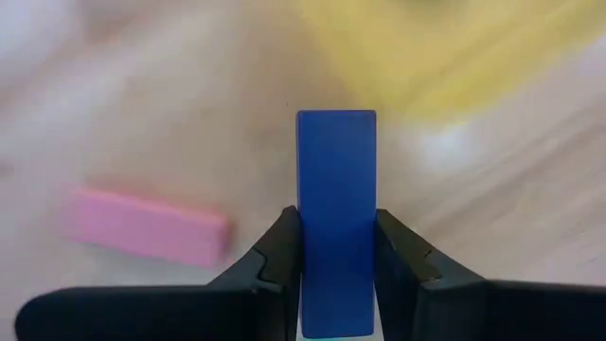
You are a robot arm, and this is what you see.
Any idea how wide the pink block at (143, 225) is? roughly 3.1 centimeters
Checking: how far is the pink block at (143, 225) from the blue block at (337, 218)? Just about 11.5 centimeters.
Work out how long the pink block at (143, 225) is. Maybe 8.8 centimeters.
